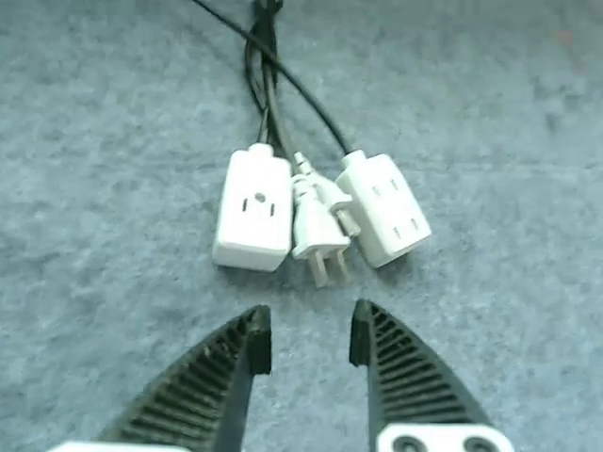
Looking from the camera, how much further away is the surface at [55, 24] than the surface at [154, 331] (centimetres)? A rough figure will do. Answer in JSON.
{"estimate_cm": 4}
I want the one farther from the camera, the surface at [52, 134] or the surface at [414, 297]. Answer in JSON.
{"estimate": "surface at [414, 297]"}
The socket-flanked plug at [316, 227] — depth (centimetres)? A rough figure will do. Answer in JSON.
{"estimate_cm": 18}
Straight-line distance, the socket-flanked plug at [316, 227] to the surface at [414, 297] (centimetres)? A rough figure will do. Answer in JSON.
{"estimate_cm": 7}
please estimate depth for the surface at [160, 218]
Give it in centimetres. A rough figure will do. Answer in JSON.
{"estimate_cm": 18}
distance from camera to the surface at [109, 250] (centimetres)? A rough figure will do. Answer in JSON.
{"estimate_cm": 17}
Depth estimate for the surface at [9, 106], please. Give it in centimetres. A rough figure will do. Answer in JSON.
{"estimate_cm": 18}
